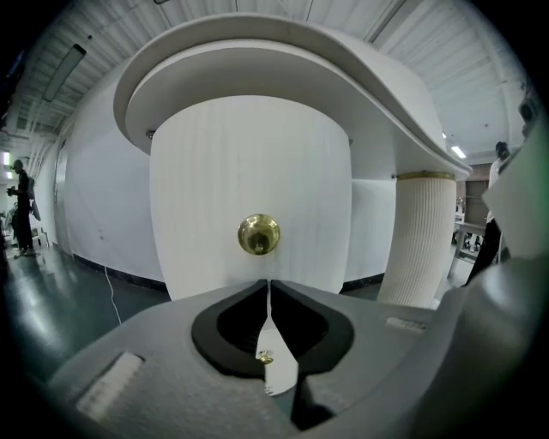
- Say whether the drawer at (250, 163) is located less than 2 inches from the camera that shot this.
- no
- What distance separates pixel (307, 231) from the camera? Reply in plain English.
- Measured from the camera, pixel (307, 231) is 11.9 centimetres away.
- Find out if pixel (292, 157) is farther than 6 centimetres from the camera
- yes
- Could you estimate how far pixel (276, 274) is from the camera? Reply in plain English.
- Measured from the camera, pixel (276, 274) is 11.5 centimetres away.
